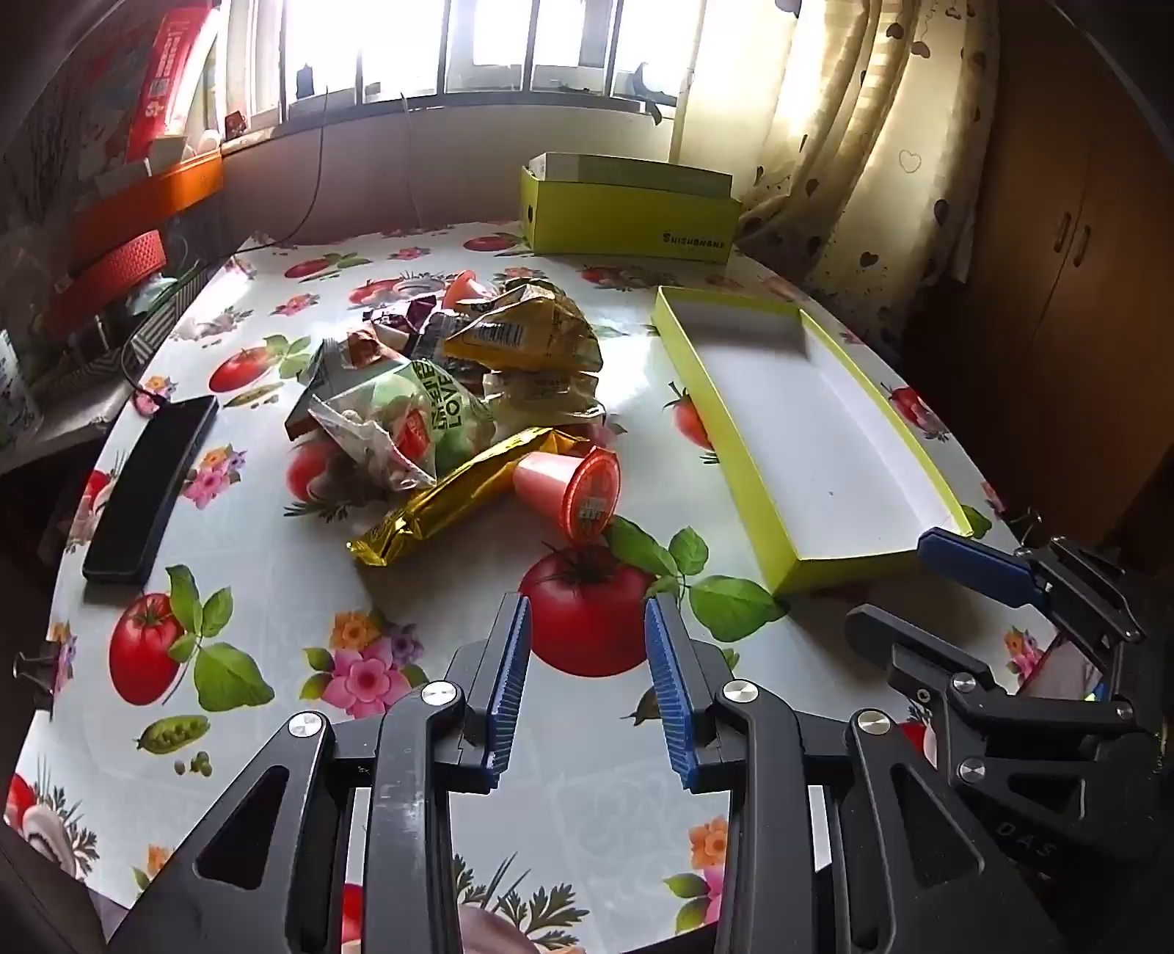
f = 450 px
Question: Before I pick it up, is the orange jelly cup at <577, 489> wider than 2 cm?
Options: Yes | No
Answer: Yes

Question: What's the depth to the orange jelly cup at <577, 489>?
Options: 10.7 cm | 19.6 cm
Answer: 19.6 cm

